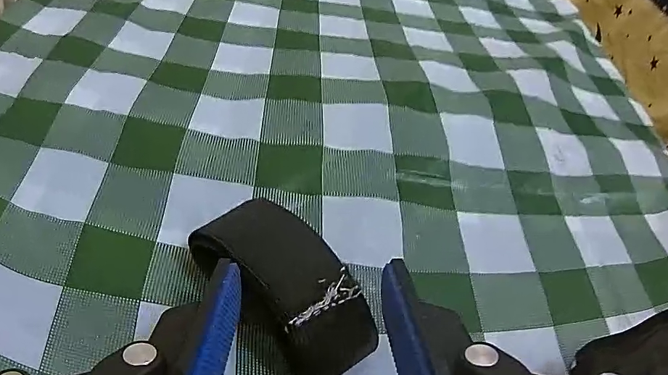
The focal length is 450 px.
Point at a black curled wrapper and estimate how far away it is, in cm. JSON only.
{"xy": [294, 291], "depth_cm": 12.0}
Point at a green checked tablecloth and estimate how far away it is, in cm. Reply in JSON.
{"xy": [312, 63], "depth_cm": 24.6}
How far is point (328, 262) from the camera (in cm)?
12.7
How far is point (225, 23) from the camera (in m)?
0.27
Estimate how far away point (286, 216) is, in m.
0.14
